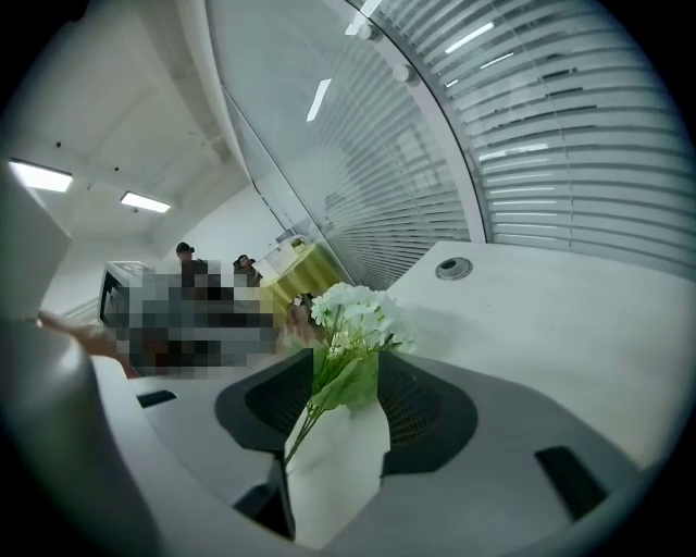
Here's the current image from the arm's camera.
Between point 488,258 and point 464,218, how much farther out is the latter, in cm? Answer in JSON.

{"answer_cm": 5.7}

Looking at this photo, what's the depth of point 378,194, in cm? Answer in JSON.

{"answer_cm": 46.8}

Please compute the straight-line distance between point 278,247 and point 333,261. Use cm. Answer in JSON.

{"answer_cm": 51.8}

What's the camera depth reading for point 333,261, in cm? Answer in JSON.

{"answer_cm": 152.1}

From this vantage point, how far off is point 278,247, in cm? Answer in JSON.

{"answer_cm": 143.0}

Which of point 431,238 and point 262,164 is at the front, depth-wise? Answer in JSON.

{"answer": "point 431,238"}

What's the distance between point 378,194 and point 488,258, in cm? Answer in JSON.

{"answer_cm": 35.1}

